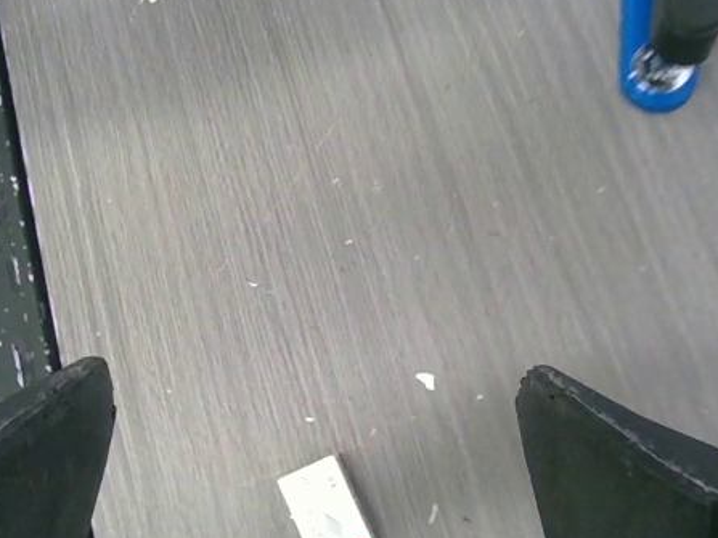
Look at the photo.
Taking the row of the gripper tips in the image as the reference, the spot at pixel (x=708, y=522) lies below it.
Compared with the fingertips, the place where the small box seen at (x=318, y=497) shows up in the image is lower.
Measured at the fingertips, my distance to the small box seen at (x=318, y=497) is 20.0 centimeters.
